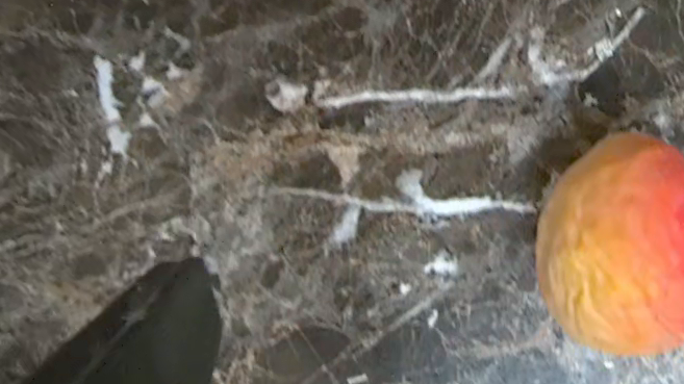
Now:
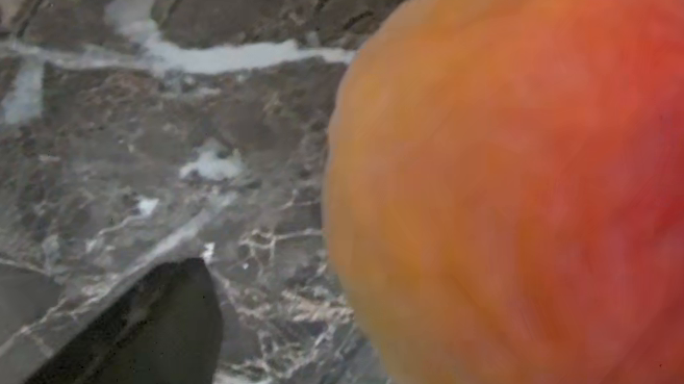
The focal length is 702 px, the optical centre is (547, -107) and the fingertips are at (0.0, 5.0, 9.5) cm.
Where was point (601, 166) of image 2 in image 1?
[663, 230]
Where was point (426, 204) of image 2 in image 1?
[589, 248]
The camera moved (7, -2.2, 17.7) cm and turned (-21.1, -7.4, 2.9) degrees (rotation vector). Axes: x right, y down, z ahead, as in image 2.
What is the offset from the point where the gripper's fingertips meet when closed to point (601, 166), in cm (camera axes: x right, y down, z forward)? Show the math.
Same point in image 1: (663, 230)
Lens distortion: small, but non-square pixels can throw off triangulation
Estimated depth ≈ 7.5 cm
Right of the camera ≈ 0.6 cm
Down from the camera ≈ 2.7 cm
Offset = (right, down, depth) − fingertips = (0.6, 2.7, 7.5) − (0.0, 5.0, 9.5) = (0.6, -2.3, -2.0) cm
If I closed now, would that point be between the fingertips? no
